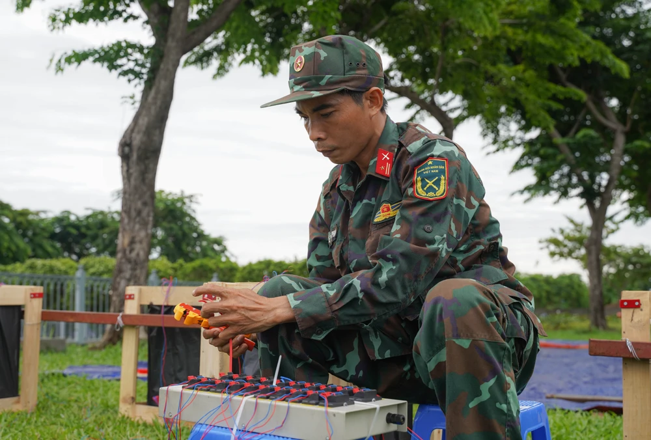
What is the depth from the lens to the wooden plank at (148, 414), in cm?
404.7
